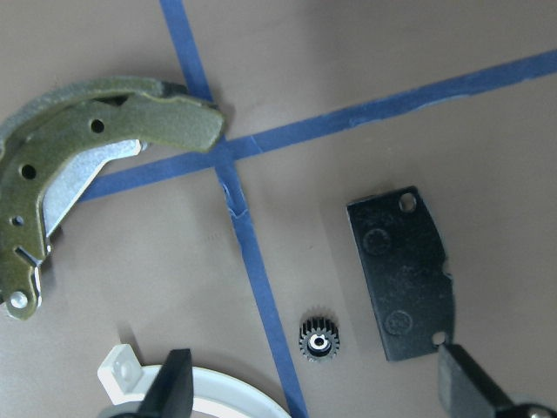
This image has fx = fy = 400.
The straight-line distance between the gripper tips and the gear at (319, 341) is 5.9 cm.
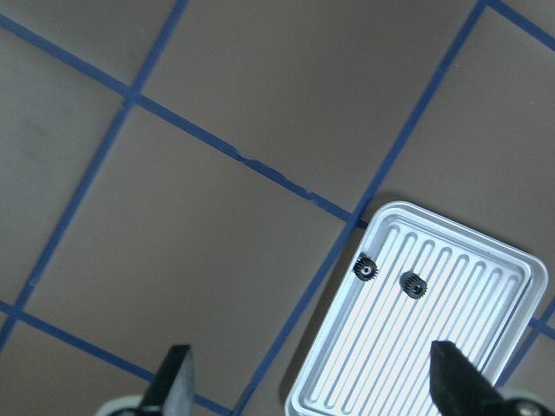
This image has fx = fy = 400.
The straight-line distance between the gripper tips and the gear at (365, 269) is 25.0 cm.
